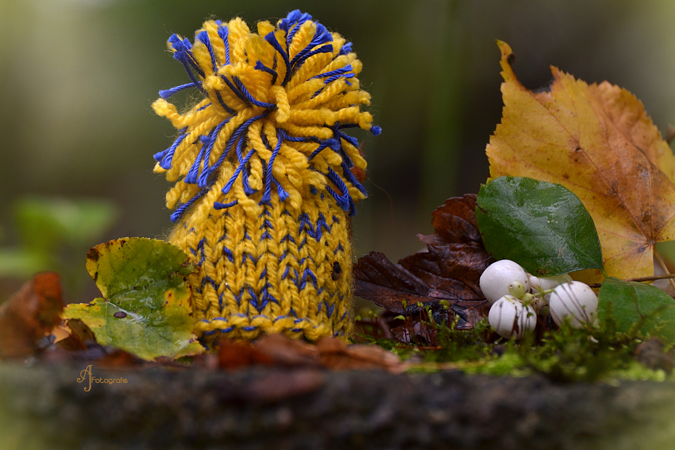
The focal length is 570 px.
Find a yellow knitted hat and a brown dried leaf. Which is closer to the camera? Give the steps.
Yellow knitted hat: at (266, 175), depth ≈ 15.8 cm
Brown dried leaf: at (306, 354), depth ≈ 11.4 cm
Depths: 11.4 < 15.8
Closer to the camera: brown dried leaf
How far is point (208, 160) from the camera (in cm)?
16.1
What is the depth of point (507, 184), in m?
0.168
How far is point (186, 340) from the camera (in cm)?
13.9
